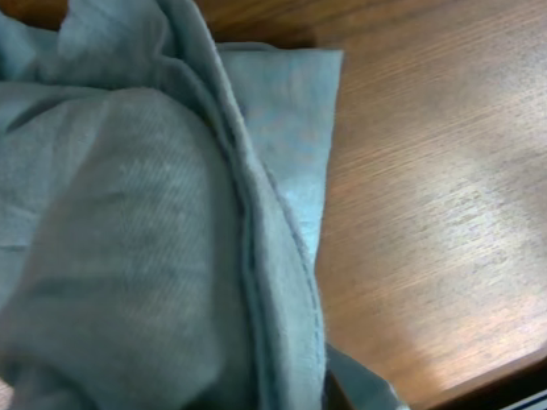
I need to know: is pixel x=153, y=237 nearer the camera than pixel x=220, y=19 is?
(A) No (B) Yes
(B)
Given pixel x=27, y=65 and pixel x=448, y=165, return the one farther from the camera.
(A) pixel x=27, y=65 (B) pixel x=448, y=165
(B)
Tell which is farther away: pixel x=427, y=314 or pixel x=313, y=198.
(A) pixel x=427, y=314 (B) pixel x=313, y=198
(A)
Report the depth value at pixel x=531, y=182.
(A) 16.5 cm (B) 27.9 cm
(B)
